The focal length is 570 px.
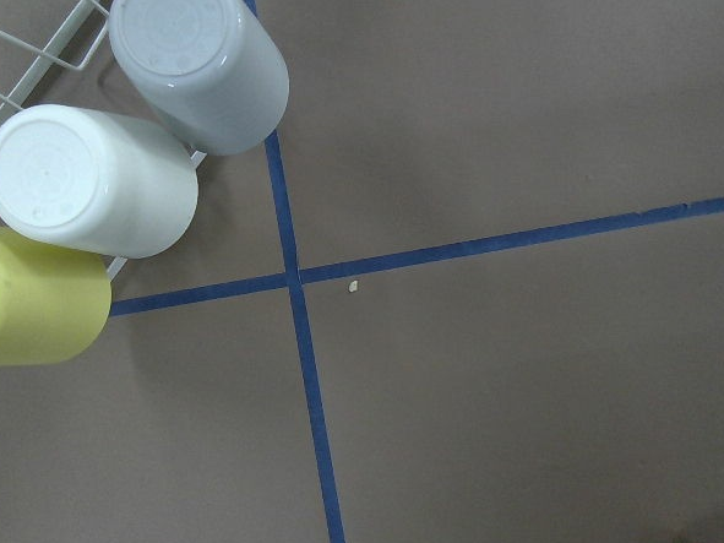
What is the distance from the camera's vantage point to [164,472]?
1.245 feet

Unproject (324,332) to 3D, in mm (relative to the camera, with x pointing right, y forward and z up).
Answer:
(-25, 381, -41)

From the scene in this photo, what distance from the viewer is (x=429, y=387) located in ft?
1.238

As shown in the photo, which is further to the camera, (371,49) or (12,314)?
(371,49)

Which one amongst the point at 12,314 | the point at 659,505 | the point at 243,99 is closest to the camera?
the point at 12,314

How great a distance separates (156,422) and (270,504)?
0.094m

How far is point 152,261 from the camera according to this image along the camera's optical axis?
1.266ft

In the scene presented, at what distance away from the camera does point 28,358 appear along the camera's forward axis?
0.265 metres

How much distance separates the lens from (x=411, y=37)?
0.388 m

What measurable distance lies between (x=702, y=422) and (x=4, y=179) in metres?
0.417

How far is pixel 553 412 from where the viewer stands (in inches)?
14.74

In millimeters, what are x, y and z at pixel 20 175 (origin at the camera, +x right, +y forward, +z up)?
(-140, 232, 39)

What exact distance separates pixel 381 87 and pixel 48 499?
0.359m

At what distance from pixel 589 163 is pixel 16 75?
1.299 feet

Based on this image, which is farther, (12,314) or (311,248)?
(311,248)

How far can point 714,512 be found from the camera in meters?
0.369

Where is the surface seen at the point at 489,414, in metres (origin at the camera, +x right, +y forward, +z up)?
(0.084, 0.376, -0.094)

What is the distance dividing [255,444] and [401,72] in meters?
0.268

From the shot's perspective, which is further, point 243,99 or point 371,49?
point 371,49

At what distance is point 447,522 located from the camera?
14.69 inches

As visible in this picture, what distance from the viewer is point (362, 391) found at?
0.378 metres

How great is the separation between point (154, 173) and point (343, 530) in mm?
257

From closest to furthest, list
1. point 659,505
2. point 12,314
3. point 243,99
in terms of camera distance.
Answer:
point 12,314
point 243,99
point 659,505
